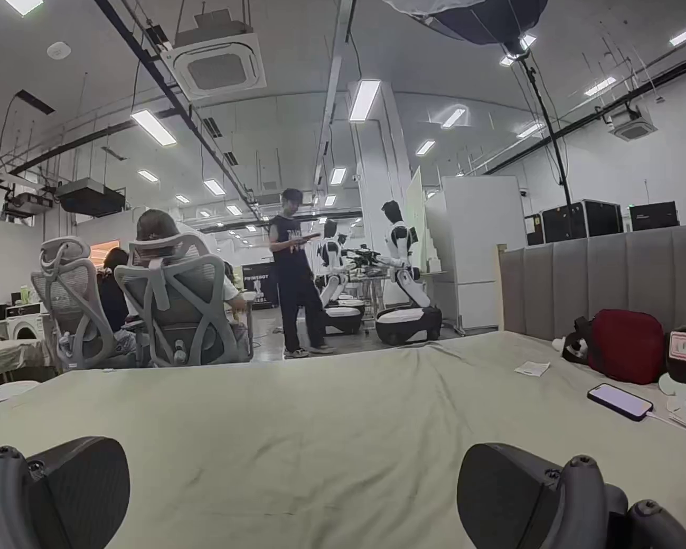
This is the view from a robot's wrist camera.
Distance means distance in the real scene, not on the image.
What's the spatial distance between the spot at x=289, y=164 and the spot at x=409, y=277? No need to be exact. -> 5.7 m
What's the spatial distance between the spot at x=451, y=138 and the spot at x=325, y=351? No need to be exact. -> 6.3 m
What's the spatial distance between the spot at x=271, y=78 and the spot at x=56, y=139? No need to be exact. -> 4.7 m
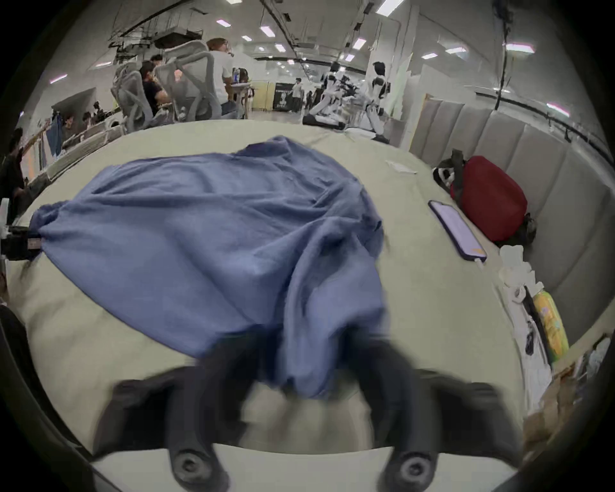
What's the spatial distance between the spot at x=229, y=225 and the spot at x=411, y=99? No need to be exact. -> 3.4 m
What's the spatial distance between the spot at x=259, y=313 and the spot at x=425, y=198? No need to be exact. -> 0.4 m
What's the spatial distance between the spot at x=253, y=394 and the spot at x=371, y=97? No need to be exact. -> 3.0 m
